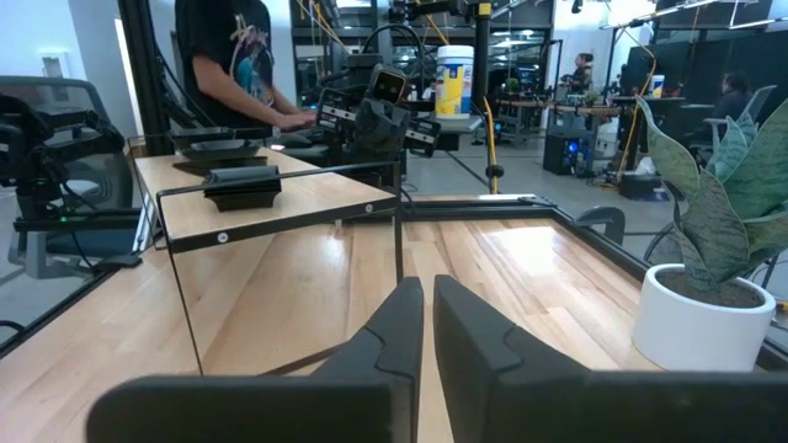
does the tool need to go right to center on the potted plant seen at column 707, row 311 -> yes
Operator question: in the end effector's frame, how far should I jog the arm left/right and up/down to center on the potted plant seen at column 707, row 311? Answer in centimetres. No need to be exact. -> It's 25 cm right and 13 cm down.
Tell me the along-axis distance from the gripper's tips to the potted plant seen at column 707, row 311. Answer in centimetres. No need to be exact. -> It's 19 cm.
